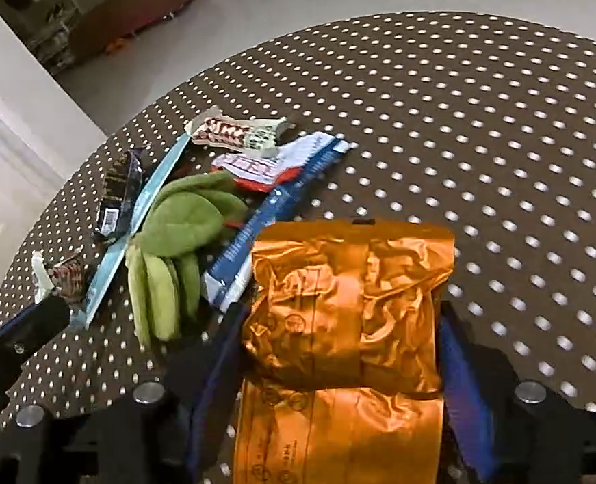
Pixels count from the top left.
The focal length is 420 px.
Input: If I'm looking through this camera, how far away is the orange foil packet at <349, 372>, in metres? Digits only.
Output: 0.107
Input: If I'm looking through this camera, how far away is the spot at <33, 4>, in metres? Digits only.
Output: 2.710
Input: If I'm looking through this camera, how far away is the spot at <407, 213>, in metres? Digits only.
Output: 0.172
